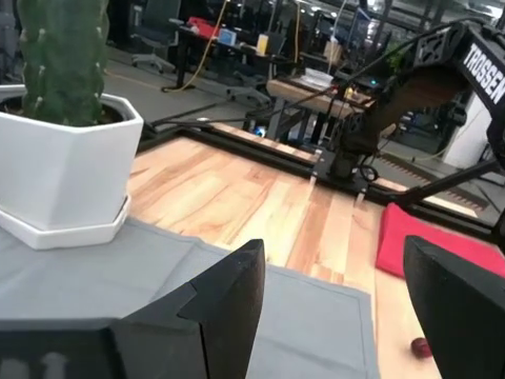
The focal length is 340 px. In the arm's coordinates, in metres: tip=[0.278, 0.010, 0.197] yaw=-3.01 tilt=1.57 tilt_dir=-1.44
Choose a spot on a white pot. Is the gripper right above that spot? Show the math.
White pot: at (58, 166)
Spot straight below the gripper: below the picture
Gap right in the picture ~ -0.213 m
Gap up in the picture ~ 0.199 m
Picture right, in the arm's axes = (cos(yaw), sin(yaw)) = (cos(-3.01), sin(-3.01)) = (-0.991, -0.131)
Picture up, in the arm's axes = (-sin(yaw), cos(yaw)) = (0.131, -0.991)
Move = gap right * picture right + gap up * picture up = -0.213 * (-0.991, -0.131) + 0.199 * (0.131, -0.991) = (0.237, -0.169) m
New position = tip + move = (0.278, 0.010) + (0.237, -0.169) = (0.515, -0.159) m
Length of the move = sqrt(0.237**2 + (-0.169)**2) = 0.291 m
Lined up (within 0.02 m)? 0.291 >= 0.02, so no
